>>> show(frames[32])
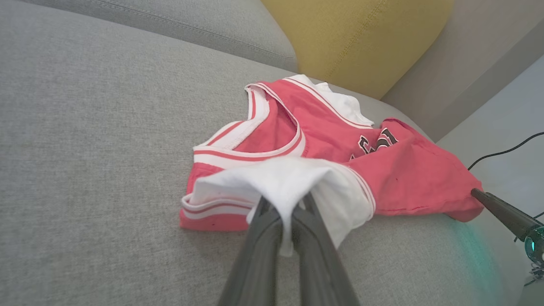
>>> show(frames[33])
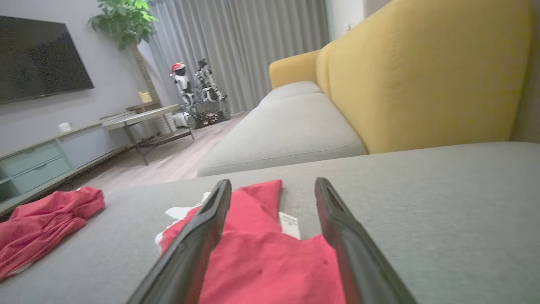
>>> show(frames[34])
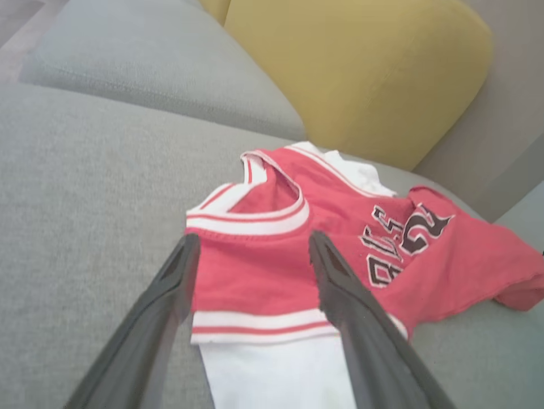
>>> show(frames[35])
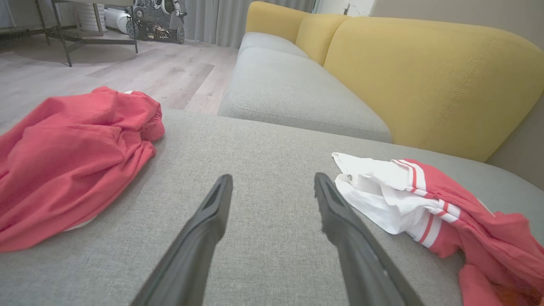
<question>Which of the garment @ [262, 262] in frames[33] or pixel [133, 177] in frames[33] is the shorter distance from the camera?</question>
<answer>the garment @ [262, 262] in frames[33]</answer>
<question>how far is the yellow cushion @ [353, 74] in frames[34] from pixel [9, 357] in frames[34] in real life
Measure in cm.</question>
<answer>68.3 cm</answer>
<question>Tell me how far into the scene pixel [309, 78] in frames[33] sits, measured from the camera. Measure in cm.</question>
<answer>266.3 cm</answer>
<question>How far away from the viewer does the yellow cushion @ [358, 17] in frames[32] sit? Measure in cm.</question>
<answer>54.5 cm</answer>
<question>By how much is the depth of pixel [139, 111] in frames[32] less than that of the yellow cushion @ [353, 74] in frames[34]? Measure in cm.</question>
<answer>42.5 cm</answer>
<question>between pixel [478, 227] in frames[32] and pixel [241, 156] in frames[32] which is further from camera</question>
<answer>pixel [478, 227] in frames[32]</answer>
